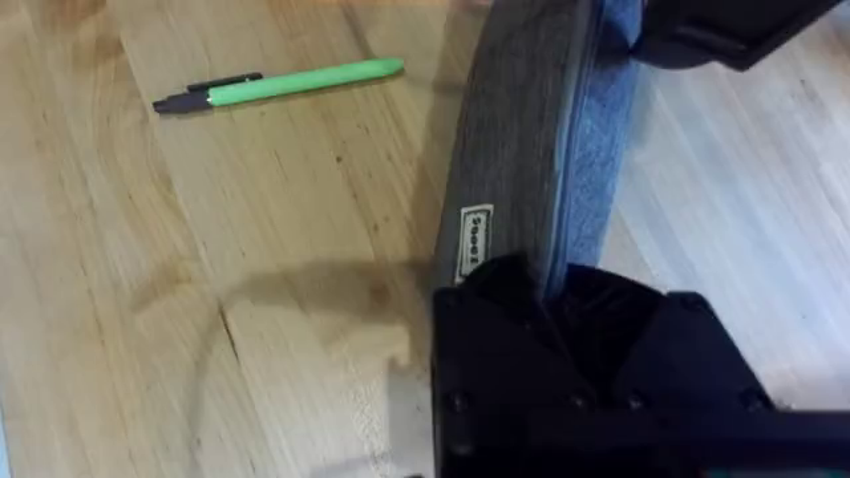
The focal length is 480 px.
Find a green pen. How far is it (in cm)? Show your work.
Pixel: (241, 88)
Edges: (153, 105), (401, 59)
Apparent span = sqrt((401 - 153)^2 + (105 - 59)^2) = 252 px
True span ≈ 14.8 cm
Distance from the camera = focal length * true span / apparent span = 480 * 14.8 / 252 = 28.2 cm
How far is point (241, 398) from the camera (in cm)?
26.3
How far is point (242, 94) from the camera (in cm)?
28.2
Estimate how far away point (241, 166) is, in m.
0.283
